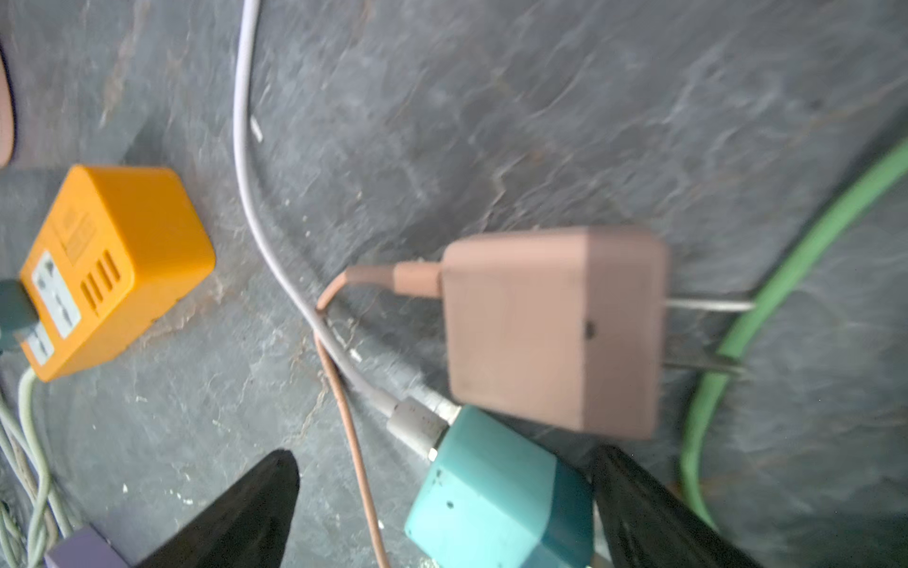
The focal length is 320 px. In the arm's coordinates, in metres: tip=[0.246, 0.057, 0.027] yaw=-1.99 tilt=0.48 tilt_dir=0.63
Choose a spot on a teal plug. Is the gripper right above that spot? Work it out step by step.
Teal plug: at (495, 496)
Spot straight below the gripper: (440, 463)
Error right in the picture ~ 0.018 m
Error up in the picture ~ -0.001 m
Picture right, in the arm's axes = (cos(yaw), sin(yaw)) = (cos(-1.99), sin(-1.99)) = (-0.407, -0.913)
Picture up, in the arm's axes = (-sin(yaw), cos(yaw)) = (0.913, -0.407)
Move = error right * picture right + error up * picture up = 0.018 * (-0.407, -0.913) + (-0.001) * (0.913, -0.407) = (-0.008, -0.016) m
Goal = tip + move = (0.246, 0.057) + (-0.008, -0.016) = (0.238, 0.041) m
Length of the move = sqrt((-0.008)**2 + (-0.016)**2) = 0.018 m
Lined up (within 0.02 m)? 0.018 < 0.02, so yes
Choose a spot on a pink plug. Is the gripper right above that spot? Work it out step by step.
Pink plug: at (554, 329)
Spot straight below the gripper: (440, 463)
Error right in the picture ~ 0.030 m
Error up in the picture ~ 0.046 m
Picture right, in the arm's axes = (cos(yaw), sin(yaw)) = (cos(-1.99), sin(-1.99)) = (-0.407, -0.913)
Picture up, in the arm's axes = (-sin(yaw), cos(yaw)) = (0.913, -0.407)
Move = error right * picture right + error up * picture up = 0.030 * (-0.407, -0.913) + 0.046 * (0.913, -0.407) = (0.030, -0.046) m
Goal = tip + move = (0.246, 0.057) + (0.030, -0.046) = (0.276, 0.011) m
Length of the move = sqrt(0.030**2 + (-0.046)**2) = 0.055 m
Lined up (within 0.02 m)? 0.055 >= 0.02, so no
